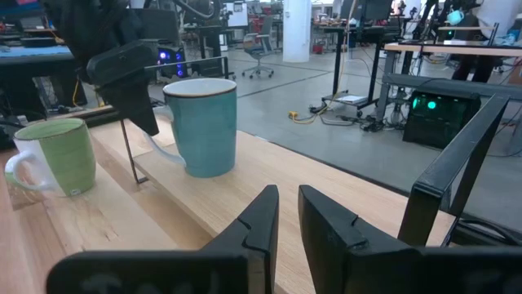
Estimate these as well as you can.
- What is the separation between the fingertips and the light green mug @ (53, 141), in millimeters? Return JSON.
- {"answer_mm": 381}
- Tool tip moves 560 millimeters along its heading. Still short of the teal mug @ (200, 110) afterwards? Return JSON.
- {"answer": false}
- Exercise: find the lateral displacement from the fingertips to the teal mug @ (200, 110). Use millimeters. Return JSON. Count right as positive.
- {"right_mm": -88}
